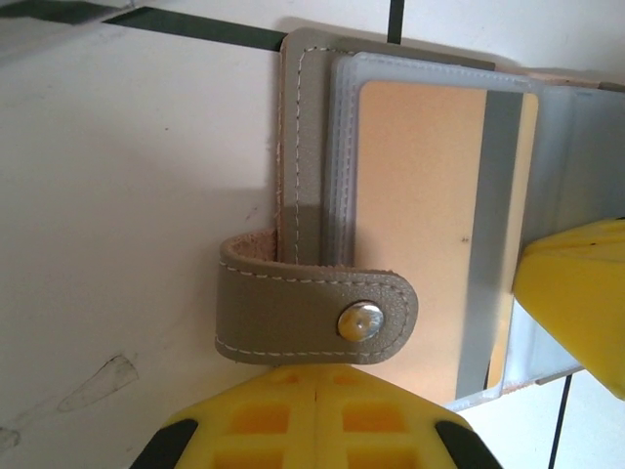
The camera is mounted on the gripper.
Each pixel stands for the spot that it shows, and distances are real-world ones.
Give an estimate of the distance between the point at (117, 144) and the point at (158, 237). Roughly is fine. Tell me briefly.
roughly 2 centimeters
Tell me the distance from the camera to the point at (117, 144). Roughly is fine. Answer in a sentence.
That's 7 centimeters.
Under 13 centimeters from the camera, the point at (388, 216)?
Yes
